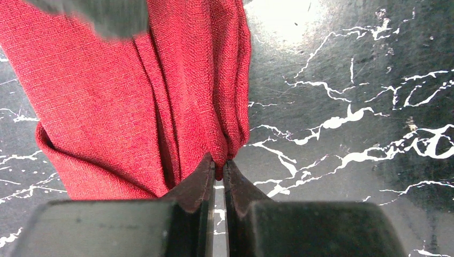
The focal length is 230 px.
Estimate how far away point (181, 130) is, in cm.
16.0
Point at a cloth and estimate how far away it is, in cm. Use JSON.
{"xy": [139, 100], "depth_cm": 16.0}
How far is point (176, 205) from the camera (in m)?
0.038
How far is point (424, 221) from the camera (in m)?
0.191
